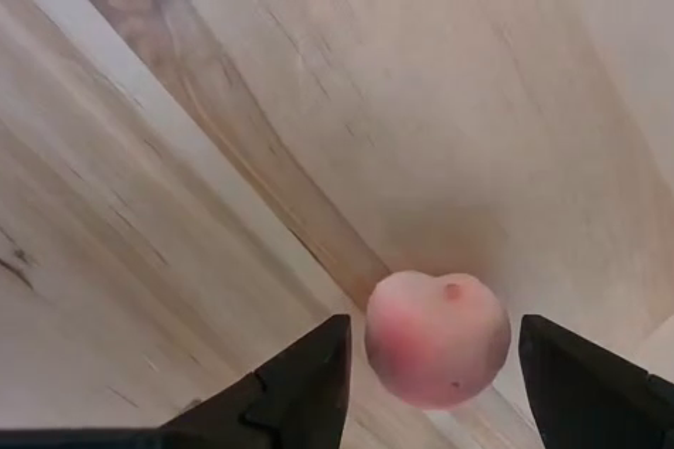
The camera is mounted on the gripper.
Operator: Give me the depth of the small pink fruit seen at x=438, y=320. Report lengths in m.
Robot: Roughly 0.098 m.
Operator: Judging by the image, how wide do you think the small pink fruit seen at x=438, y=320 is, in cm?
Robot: About 3.2 cm across.
